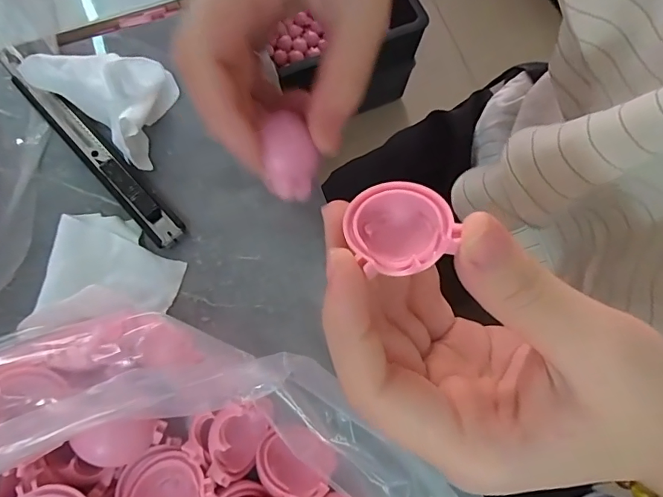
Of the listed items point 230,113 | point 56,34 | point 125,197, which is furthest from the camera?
point 56,34

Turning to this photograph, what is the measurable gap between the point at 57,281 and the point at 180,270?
5.2 centimetres

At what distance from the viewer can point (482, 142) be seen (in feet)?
1.242

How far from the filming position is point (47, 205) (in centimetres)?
19.9

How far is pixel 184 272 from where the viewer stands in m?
0.197

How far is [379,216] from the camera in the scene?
0.139m

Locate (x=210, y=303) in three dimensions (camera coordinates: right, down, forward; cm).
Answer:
(-5.4, 2.4, 19.5)

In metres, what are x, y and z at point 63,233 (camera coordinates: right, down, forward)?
(-0.117, -0.007, 0.188)

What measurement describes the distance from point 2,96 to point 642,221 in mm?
325

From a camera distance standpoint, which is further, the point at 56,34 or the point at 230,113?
the point at 56,34

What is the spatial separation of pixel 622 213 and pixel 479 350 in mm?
135

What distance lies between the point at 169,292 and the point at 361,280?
107 mm

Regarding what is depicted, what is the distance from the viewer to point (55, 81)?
201mm

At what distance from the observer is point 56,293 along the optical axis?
0.605ft

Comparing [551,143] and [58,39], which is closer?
[551,143]

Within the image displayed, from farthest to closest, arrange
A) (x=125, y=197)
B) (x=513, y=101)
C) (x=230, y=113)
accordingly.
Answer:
(x=513, y=101) > (x=125, y=197) > (x=230, y=113)

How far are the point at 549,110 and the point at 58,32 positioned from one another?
0.324 m

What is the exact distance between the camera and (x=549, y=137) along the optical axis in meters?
0.207

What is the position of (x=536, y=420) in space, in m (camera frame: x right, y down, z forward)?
(0.056, 0.047, 0.129)

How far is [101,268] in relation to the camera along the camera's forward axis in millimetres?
191

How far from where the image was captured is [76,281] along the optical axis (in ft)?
0.614

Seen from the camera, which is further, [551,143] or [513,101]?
[513,101]

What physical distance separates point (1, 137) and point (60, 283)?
0.084 meters
